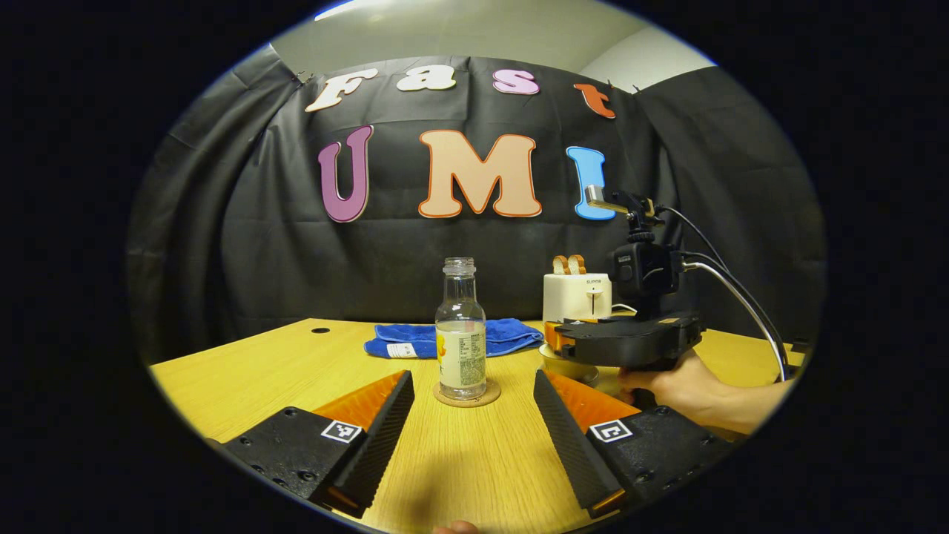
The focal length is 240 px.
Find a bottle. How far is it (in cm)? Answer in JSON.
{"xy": [460, 316], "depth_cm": 26.0}
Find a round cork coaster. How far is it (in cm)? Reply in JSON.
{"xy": [492, 391], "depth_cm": 28.0}
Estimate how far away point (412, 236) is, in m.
0.667
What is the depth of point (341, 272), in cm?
66.3
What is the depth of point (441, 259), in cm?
67.2
